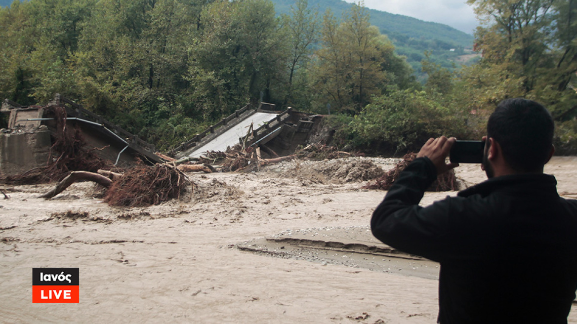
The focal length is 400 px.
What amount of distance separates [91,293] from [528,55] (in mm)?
23761

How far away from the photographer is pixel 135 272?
4840 mm

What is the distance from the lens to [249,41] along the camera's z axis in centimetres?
3036

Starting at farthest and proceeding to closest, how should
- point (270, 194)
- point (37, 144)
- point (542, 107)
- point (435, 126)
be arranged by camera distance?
1. point (435, 126)
2. point (37, 144)
3. point (270, 194)
4. point (542, 107)

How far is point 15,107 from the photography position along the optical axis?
15.1 metres

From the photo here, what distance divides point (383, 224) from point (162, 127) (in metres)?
29.1

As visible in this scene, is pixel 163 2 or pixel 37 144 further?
pixel 163 2

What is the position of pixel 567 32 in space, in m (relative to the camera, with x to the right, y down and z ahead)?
(13.56, -6.28, 19.67)

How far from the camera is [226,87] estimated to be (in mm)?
30609

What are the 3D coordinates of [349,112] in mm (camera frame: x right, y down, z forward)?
(4922, -3997, 32906)

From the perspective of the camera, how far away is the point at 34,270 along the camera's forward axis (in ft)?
16.4

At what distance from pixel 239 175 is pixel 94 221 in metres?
7.66

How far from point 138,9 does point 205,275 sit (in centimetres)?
3526

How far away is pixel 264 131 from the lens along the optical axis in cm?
2094

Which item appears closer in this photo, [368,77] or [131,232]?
[131,232]

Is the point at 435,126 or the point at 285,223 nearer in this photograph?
the point at 285,223

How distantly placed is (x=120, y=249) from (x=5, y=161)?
10965 mm

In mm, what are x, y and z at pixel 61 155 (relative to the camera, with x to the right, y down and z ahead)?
(-7823, -213, 13945)

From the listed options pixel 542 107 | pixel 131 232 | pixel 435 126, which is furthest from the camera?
pixel 435 126

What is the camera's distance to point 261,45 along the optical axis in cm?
3023

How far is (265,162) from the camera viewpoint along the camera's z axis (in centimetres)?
1841

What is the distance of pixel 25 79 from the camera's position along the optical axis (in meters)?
28.3

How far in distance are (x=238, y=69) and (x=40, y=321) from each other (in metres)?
28.0
